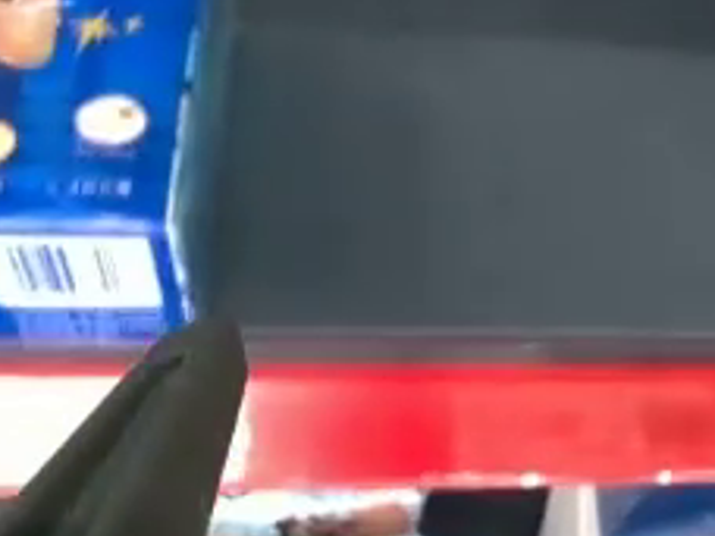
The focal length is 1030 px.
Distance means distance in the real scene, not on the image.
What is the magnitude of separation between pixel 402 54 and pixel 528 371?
14.0cm

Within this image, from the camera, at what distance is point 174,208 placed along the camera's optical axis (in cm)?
25.8

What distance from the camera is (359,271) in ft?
1.014

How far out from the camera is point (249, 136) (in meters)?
0.348

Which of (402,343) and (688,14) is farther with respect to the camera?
(688,14)

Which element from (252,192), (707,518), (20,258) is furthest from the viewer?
(707,518)

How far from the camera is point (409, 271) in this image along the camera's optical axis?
12.20 inches

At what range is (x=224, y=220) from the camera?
322 millimetres

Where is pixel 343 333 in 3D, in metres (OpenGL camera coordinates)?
(-0.003, -0.019, -0.293)

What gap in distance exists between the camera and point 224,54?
0.349 m

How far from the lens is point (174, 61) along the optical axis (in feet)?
0.944

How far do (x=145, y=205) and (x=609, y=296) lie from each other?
0.135 metres

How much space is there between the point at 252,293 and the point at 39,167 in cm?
6.6

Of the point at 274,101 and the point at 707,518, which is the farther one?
the point at 707,518

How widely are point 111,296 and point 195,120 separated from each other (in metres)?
0.053

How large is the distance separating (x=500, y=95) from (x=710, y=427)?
0.460ft

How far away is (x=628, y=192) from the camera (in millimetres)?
335

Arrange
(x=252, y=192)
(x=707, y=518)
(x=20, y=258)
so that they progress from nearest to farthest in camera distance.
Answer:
(x=20, y=258) < (x=252, y=192) < (x=707, y=518)

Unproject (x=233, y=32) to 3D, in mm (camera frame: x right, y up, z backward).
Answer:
(-39, 78, -371)

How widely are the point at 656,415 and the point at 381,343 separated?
0.084 metres

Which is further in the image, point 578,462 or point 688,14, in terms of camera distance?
point 688,14

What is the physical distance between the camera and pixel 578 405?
292mm

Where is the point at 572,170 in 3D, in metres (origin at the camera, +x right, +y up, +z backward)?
(0.072, 0.033, -0.342)
